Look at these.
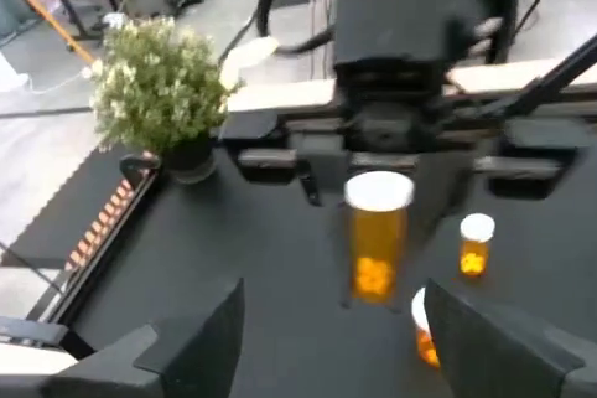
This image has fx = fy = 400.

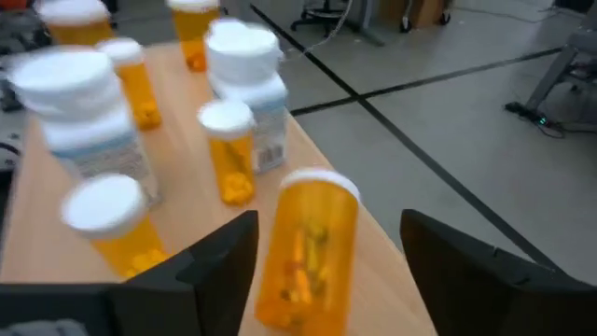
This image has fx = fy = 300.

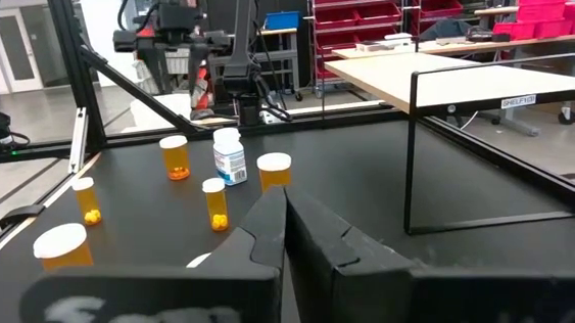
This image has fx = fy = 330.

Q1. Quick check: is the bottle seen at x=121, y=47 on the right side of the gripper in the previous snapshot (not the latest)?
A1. nope

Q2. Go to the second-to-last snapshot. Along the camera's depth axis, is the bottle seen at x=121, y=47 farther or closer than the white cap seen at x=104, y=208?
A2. farther

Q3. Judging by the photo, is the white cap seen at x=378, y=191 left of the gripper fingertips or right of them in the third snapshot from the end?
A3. right

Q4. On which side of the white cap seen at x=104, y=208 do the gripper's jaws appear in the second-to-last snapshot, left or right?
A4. right

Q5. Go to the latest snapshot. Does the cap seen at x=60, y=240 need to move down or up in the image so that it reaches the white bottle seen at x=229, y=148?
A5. up

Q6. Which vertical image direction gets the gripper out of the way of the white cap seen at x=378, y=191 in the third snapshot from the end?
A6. down

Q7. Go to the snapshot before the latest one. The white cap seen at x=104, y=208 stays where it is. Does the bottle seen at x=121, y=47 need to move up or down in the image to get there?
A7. down

